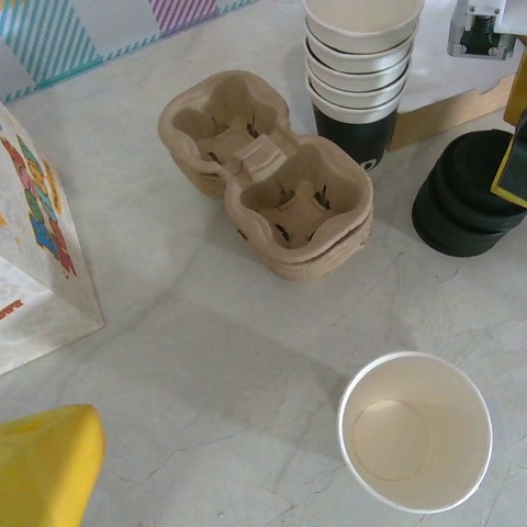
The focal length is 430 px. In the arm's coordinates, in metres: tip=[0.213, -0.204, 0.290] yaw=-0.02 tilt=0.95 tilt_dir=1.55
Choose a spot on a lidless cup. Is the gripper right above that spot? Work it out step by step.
Lidless cup: at (414, 430)
Where the gripper would land: (320, 478)
Gap right in the image ~ 0.076 m
Gap up in the image ~ 0.033 m
Image right, in the arm's axes = (cos(yaw), sin(yaw)) = (cos(-0.02), sin(-0.02)) = (1.000, -0.020)
Image up, in the arm's axes = (-sin(yaw), cos(yaw)) = (0.020, 1.000)
Move = gap right * image right + gap up * image up = 0.076 * (1.000, -0.020) + 0.033 * (0.020, 1.000) = (0.077, 0.031) m
New position = tip + move = (0.213, -0.204) + (0.077, 0.031) = (0.290, -0.173) m
Length of the move = sqrt(0.077**2 + 0.031**2) = 0.083 m
Lined up (within 0.02 m)? 0.083 >= 0.02, so no
